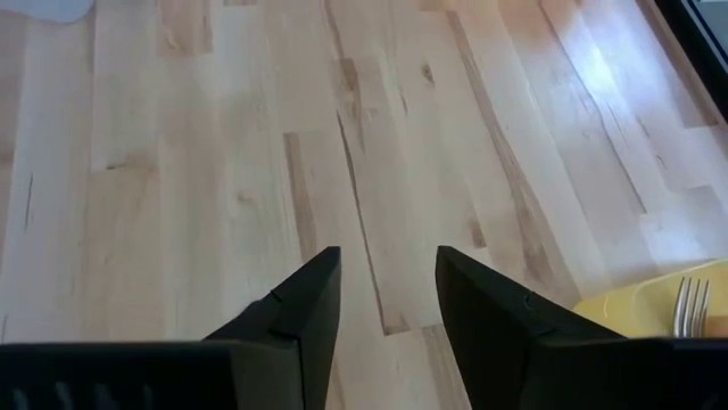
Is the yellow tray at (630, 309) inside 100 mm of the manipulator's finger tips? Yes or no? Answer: No
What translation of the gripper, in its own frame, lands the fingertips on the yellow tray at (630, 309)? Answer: 181 mm to the right / 108 mm down / 125 mm forward
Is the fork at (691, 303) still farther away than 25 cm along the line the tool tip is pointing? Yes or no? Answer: No
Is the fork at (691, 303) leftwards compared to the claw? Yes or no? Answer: No
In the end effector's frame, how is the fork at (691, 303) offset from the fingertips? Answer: 230 mm to the right / 108 mm down / 132 mm forward
